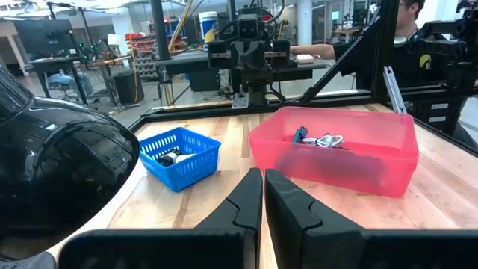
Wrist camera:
required lateral move for the blue basket seen at [187, 168] ... left
closer to TCP (the silver connector seen at [328, 140]/the bin seen at [343, 161]) ... the bin
the lamp seen at [60, 172] depth along approach from the fingertips ... 5.2 cm
end effector lateral offset to the lamp seen at [60, 172] ... left 13.6 cm
